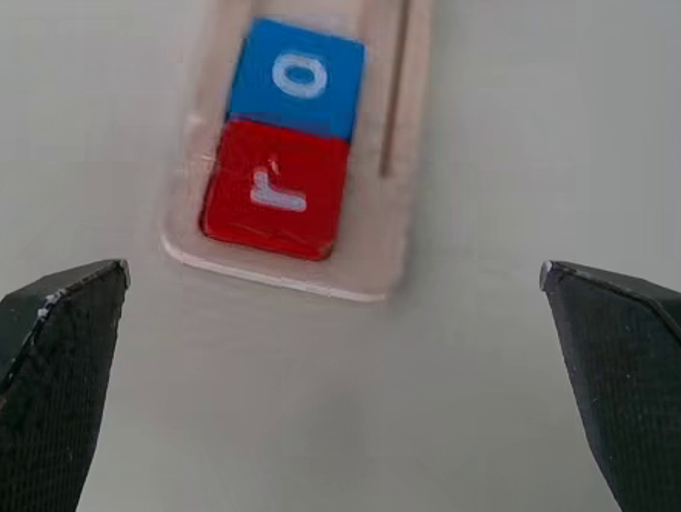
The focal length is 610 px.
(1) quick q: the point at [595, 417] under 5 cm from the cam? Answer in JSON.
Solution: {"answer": false}
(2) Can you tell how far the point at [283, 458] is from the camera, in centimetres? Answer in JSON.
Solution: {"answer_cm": 12.5}
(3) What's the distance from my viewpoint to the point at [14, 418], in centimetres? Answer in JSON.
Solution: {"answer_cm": 6.0}
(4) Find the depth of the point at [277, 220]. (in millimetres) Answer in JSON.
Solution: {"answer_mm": 142}
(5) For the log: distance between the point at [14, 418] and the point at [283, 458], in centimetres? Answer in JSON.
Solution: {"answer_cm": 7.3}
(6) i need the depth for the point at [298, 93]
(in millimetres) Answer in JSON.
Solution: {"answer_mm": 154}
